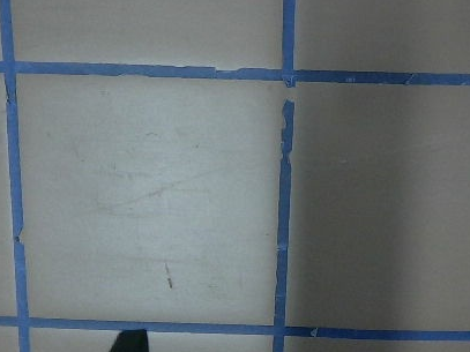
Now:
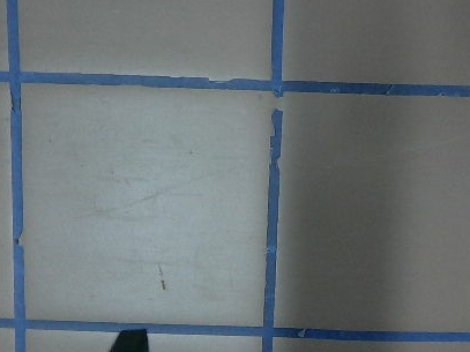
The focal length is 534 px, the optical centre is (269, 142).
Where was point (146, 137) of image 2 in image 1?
[149, 131]
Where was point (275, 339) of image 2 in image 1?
[286, 338]
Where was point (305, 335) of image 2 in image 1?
[317, 334]
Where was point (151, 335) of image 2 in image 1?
[158, 334]
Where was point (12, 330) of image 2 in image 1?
[15, 329]
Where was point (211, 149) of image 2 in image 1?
[219, 143]
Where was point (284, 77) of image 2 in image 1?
[296, 66]
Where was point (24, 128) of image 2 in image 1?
[21, 121]
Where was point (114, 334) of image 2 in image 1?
[116, 333]
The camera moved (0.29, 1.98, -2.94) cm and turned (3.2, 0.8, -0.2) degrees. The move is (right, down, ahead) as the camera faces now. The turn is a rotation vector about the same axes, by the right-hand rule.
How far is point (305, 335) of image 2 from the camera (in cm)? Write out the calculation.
Same point in image 1: (317, 334)
Lens distortion: small
With the camera's turn undone = (317, 334) rotated by (-3.2, -0.8, 0.2) degrees = (310, 368)
Shift in y = 368 − 335 = 33 px
Pixels from centre = 368 − 142 = 226 px
Depth = (focal length × move down − pixels from centre × move ahead) / shift = (534 × 1.98 − 226 × (-2.94)) / 33 = (1057.32 − (-664.44)) / 33 = 1721.76 / 33 = 52.2 cm
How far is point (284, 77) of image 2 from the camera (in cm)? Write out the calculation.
Same point in image 1: (296, 66)
Lens distortion: small
With the camera's turn undone = (296, 66) rotated by (-3.2, -0.8, 0.2) degrees = (289, 96)
Shift in y = 96 − 77 = 19 px
Pixels from centre = 96 − 142 = -46 px
Depth = (focal length × move down − pixels from centre × move ahead) / shift = (534 × 1.98 − (-46) × (-2.94)) / 19 = (1057.32 − 135.24) / 19 = 922.08 / 19 = 48.5 cm
